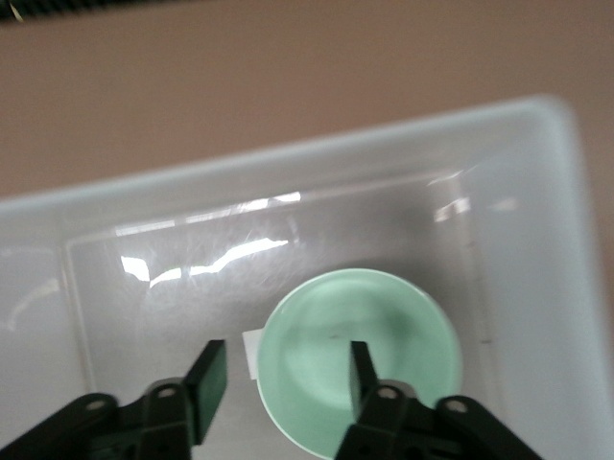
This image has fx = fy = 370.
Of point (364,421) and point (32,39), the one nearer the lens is point (364,421).
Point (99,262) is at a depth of 27.2 centimeters.
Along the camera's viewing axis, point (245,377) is 27.2 centimeters out.
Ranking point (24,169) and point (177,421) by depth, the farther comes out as point (24,169).
